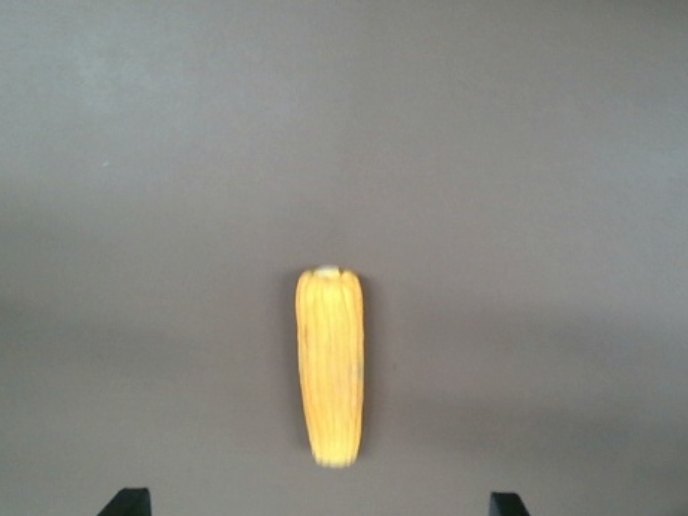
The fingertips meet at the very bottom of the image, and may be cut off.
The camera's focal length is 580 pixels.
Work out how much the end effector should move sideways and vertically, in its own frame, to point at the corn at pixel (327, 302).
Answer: Left by 1.3 cm; up by 2.5 cm
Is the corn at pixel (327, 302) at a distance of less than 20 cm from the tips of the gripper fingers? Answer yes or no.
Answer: No
